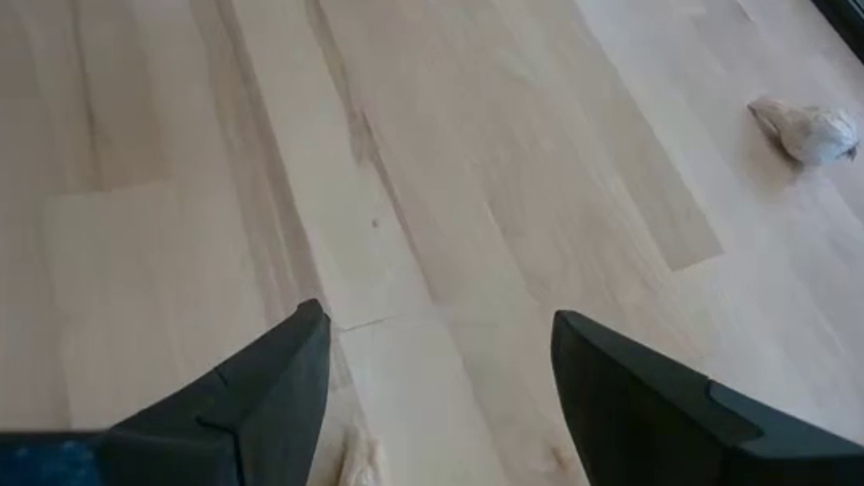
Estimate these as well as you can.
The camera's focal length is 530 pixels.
Please work out how wide the clove is.
=> 1.5 in, roughly.
I want the one farther from the camera, the clove or the pale scrap.
=> I'd go with the clove.
Straight-line distance, the clove @ column 806, row 128 to the pale scrap @ column 351, row 485?
=> About 14.4 in.
